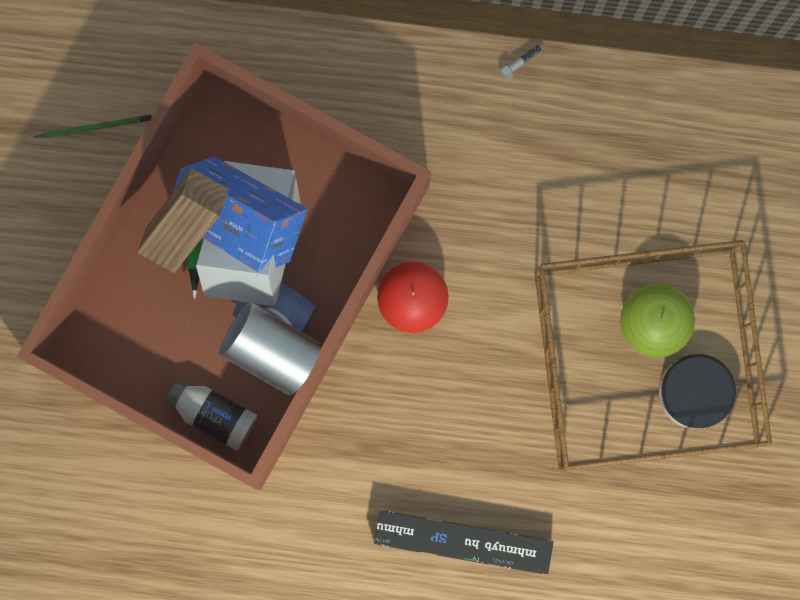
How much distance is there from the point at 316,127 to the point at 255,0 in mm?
821

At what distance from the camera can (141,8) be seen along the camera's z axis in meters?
2.674

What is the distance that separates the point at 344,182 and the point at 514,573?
19.30 inches

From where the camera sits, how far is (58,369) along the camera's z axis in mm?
2517

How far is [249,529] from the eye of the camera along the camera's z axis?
2.621 m

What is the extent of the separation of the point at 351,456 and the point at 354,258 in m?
0.228

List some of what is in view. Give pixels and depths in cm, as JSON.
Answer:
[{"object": "can", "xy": [697, 391], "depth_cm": 260.2}, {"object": "mug", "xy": [270, 347], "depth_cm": 248.9}]

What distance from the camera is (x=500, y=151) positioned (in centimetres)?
266.1

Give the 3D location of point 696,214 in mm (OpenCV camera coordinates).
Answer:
(343, -99, 2655)

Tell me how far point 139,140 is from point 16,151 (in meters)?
0.197

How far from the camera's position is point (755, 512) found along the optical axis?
262.5 cm

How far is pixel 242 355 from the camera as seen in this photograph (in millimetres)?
2490

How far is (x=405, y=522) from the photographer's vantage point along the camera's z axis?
8.459 feet

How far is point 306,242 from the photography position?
264.7 cm

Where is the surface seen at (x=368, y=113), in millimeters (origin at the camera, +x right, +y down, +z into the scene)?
(-37, -217, 2664)
